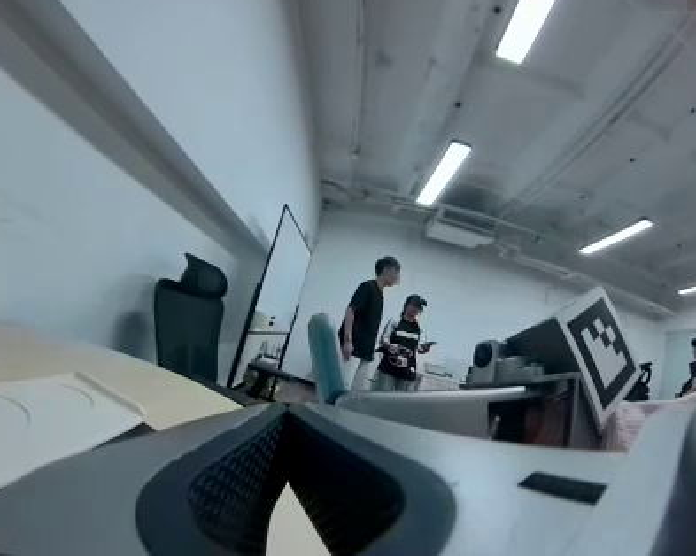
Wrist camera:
Input: I'm trying to figure out if the spot at (293, 339) or the spot at (140, 254) is closer to the camera. Which?
Output: the spot at (140, 254)
Input: Between the spot at (243, 319) and the spot at (264, 277), which is further from where the shot was taken?
Output: the spot at (243, 319)
Input: distance from camera to the spot at (440, 245)?
Output: 14.8 feet
Input: Can you tell me which is farther away, the spot at (48, 332) or the spot at (491, 266)?
Output: the spot at (491, 266)
Input: Could you work out the distance between the spot at (440, 245) and the spot at (491, 266)?
Output: 3.2 feet
Input: The spot at (243, 319) is how far from the spot at (293, 339)?
Output: 5.9 feet
